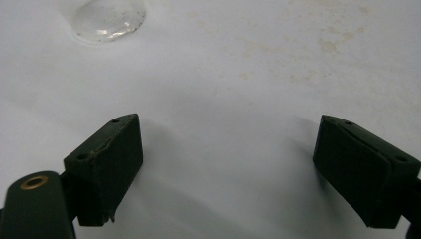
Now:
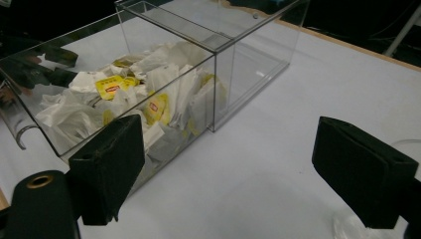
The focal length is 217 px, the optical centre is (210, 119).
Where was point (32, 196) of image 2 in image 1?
on the gripper
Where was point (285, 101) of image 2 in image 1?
out of view
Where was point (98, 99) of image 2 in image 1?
out of view
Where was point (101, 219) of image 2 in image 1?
on the gripper
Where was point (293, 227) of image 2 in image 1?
[20, 29]
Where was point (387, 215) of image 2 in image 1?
on the gripper
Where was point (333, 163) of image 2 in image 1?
on the gripper
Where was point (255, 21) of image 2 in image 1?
out of view
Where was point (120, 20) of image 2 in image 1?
out of view
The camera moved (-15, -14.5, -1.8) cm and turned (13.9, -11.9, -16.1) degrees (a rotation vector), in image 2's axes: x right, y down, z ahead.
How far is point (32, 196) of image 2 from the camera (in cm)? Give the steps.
In image 1: it moves with the camera, so can't triangulate
Depth ≈ 5.2 cm
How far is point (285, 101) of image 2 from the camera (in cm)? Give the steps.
In image 1: out of view, so can't triangulate
Depth ≈ 29.6 cm
